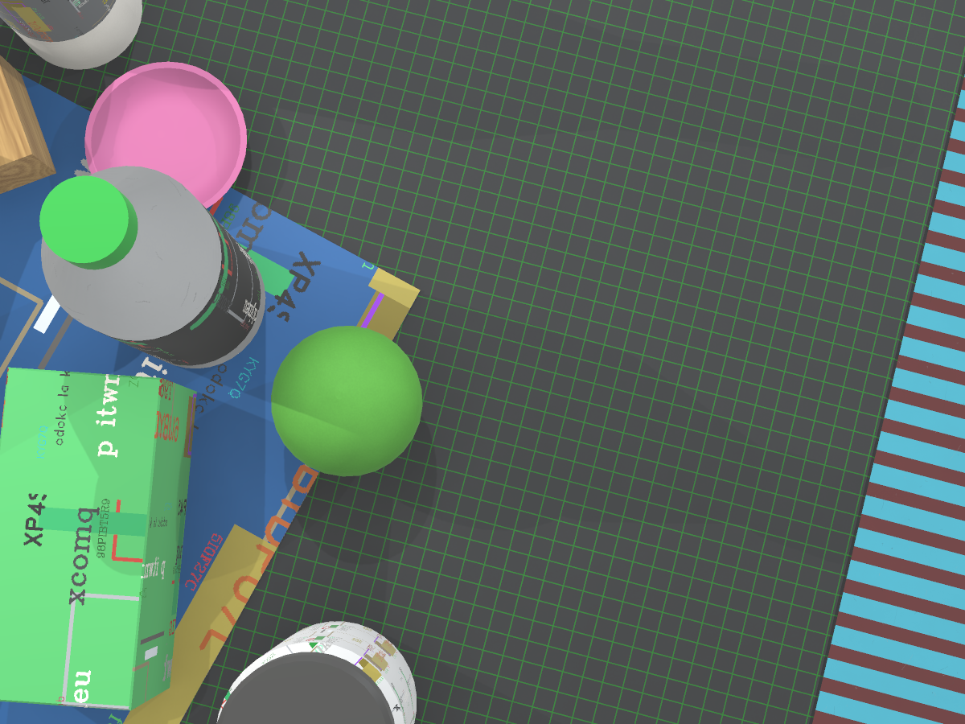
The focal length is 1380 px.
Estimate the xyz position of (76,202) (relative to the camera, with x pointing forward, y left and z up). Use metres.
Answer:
(0.465, 0.137, 0.054)

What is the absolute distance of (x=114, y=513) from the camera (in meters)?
0.567

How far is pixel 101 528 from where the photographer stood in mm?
566

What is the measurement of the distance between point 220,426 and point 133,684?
0.131 meters

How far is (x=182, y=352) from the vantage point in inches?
22.98

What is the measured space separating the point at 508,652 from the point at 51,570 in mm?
207

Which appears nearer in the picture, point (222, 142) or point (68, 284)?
point (68, 284)

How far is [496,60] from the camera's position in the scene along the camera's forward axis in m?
0.662

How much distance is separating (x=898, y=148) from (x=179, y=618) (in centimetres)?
40.4

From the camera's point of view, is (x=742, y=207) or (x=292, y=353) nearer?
(x=292, y=353)

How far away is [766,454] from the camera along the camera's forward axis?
2.108ft

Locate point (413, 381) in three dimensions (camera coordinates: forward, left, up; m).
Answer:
(0.599, 0.030, -0.009)

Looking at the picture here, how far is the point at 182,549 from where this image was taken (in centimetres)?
63.5

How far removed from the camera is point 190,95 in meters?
0.653

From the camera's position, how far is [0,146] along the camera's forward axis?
0.619 m

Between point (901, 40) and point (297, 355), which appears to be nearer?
point (297, 355)

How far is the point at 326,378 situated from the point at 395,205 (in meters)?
0.114
